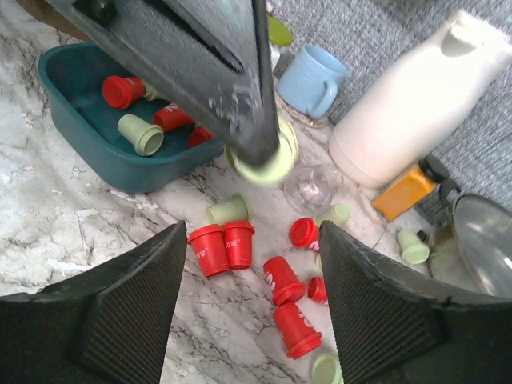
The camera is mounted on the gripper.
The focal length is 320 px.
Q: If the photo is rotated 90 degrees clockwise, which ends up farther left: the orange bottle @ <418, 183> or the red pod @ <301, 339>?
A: The red pod
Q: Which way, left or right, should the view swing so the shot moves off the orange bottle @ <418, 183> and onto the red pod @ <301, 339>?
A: Left
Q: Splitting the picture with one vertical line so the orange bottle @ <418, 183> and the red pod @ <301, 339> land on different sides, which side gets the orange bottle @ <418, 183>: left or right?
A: Right
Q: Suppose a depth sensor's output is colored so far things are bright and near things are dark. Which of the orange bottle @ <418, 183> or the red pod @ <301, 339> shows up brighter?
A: The orange bottle
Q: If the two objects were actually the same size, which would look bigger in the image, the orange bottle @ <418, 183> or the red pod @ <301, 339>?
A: The red pod
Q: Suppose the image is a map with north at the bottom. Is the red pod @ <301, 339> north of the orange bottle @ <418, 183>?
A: Yes
